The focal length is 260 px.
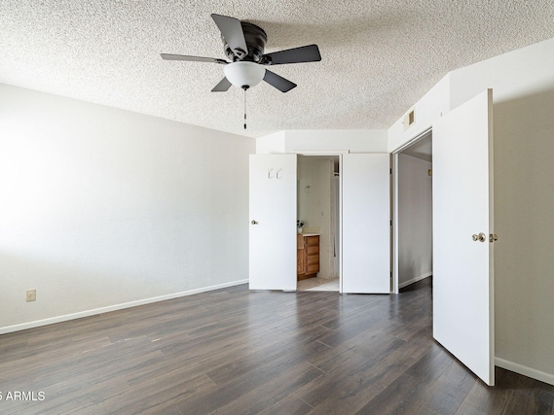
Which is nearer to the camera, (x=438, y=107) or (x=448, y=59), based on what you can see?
(x=448, y=59)

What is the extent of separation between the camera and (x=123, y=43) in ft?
6.27

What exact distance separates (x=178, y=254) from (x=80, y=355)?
1.60 m

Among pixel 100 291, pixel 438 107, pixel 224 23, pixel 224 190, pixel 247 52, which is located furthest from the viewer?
pixel 224 190

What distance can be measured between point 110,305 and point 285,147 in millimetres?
3026

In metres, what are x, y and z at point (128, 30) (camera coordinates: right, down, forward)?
(-0.98, -1.17, 1.77)

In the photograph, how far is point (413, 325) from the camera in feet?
8.54

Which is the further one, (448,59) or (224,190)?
(224,190)

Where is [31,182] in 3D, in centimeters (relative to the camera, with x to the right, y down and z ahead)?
(-245, -25, 273)

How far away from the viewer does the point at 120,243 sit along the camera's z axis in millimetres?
3235

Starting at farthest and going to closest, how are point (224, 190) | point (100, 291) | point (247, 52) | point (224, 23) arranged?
point (224, 190) → point (100, 291) → point (247, 52) → point (224, 23)

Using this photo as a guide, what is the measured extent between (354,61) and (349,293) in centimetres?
286

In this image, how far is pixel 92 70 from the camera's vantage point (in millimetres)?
2326

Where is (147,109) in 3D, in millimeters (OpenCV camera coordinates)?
(-1550, -1179, 3226)

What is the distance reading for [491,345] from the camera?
1.64 meters

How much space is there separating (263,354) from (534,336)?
193 cm

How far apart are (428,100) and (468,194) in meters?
1.24

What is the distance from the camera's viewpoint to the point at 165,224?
356cm

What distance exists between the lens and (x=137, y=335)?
2515 millimetres

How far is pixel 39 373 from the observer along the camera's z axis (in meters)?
1.95

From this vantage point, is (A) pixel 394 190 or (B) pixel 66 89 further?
(A) pixel 394 190

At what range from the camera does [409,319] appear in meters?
2.74

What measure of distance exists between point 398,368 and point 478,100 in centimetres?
196
